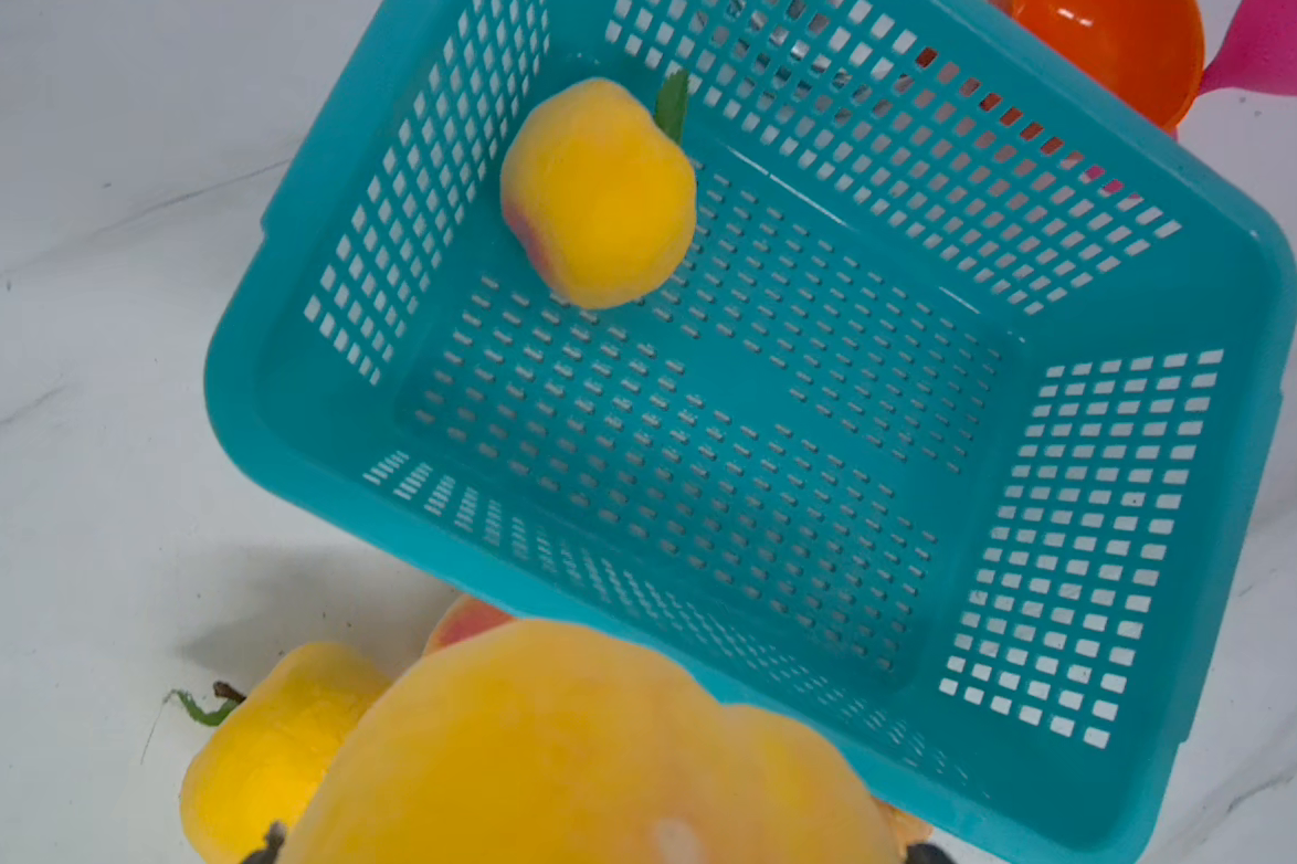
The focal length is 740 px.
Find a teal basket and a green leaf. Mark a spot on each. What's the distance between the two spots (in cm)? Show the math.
Teal basket: at (879, 471), depth ≈ 35.9 cm
Green leaf: at (674, 93), depth ≈ 30.4 cm
Offset in the image plane ≈ 18.0 cm
Depth offset = 35.9 - 30.4 = 5.5 cm
Distance = sqrt(offset in the image plane^2 + depth offset^2) = sqrt(18.0^2 + 5.5^2) = 18.8 cm
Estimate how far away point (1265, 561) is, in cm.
41.4
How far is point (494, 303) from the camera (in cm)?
32.3
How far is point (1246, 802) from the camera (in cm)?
40.0
